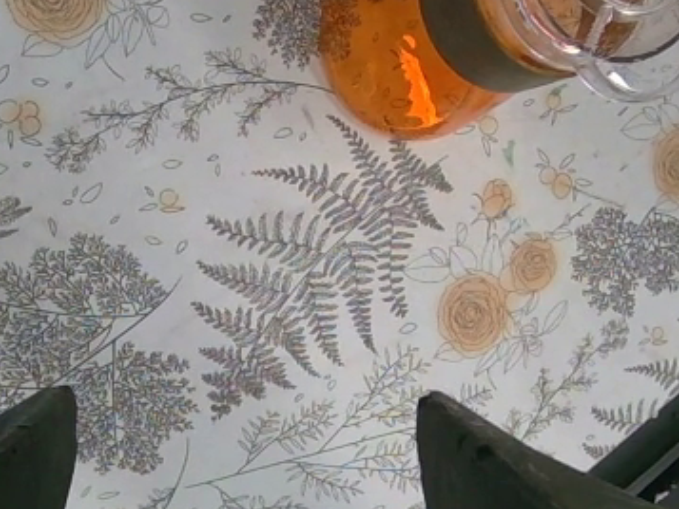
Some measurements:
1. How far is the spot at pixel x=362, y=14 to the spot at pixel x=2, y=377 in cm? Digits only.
20.6
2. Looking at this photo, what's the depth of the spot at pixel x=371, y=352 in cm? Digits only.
35.2
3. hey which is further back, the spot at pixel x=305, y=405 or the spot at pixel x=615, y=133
spot at pixel x=615, y=133
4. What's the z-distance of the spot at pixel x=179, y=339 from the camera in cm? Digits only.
31.5
